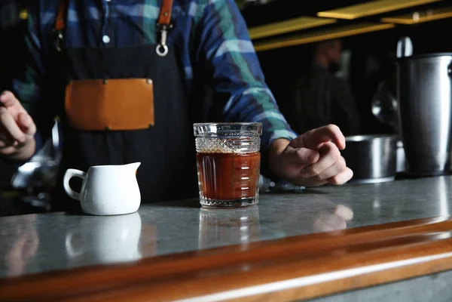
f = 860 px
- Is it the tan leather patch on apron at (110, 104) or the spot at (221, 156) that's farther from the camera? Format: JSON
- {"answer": "tan leather patch on apron at (110, 104)"}
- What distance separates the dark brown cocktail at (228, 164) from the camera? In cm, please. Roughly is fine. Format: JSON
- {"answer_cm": 109}
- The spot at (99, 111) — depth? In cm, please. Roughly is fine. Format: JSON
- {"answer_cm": 140}
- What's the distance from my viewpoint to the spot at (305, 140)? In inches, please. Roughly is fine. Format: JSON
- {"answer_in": 46}
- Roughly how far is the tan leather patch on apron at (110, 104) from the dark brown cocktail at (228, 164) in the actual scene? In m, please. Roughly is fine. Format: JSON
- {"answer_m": 0.37}
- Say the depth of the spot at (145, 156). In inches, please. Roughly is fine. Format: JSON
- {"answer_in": 56}
